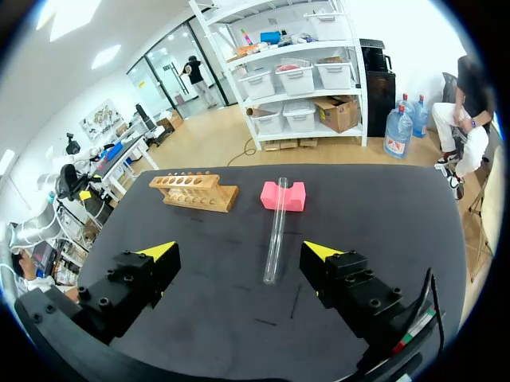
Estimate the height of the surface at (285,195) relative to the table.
approx. 2.6 cm
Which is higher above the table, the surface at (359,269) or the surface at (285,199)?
the surface at (359,269)
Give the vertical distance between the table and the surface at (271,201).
approx. 2.4 cm
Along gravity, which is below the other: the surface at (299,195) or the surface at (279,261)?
the surface at (279,261)
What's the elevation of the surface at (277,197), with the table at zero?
approx. 2.9 cm
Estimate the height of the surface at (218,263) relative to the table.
approx. 0.0 cm
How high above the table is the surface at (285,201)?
approx. 2.3 cm
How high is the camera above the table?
approx. 27.6 cm
